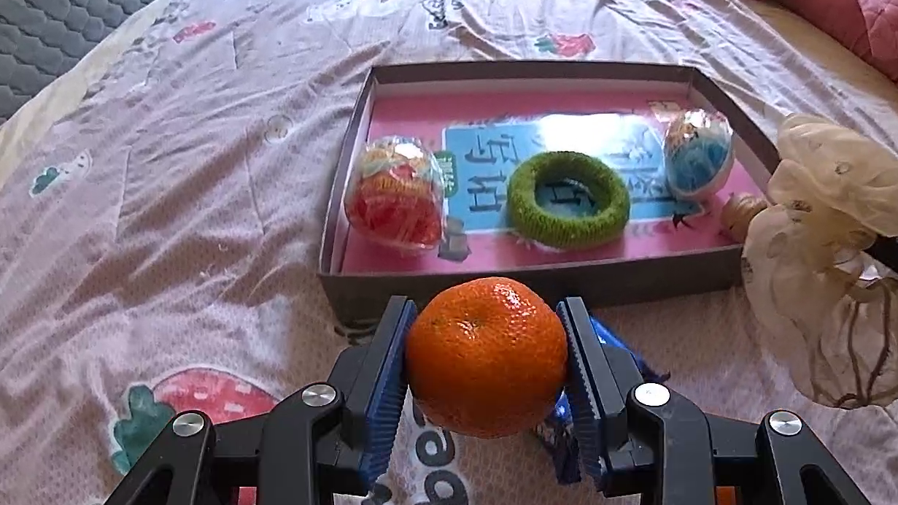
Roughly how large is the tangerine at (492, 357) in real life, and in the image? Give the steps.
Physical size ~ 3.6 cm
Edges: (405, 357), (567, 357)
Apparent size = 567 - 405 = 162 px
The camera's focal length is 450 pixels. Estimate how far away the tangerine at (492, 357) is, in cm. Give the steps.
Depth = focal length * physical size / apparent size = 450 * 3.6 / 162 = 10.0 cm
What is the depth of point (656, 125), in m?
0.36
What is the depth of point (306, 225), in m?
0.26
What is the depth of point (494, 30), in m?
0.49
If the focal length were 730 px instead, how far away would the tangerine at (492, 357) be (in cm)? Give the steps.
Depth = focal length * physical size / apparent size = 730 * 3.6 / 162 = 16.2 cm
